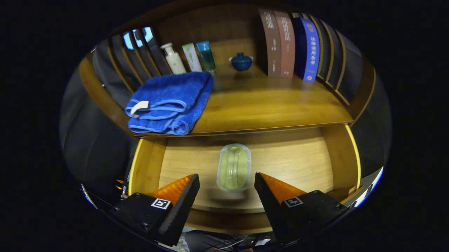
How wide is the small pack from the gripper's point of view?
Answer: 3.0 in.
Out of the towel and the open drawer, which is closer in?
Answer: The towel.
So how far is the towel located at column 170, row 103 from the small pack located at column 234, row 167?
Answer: 8.3 in.
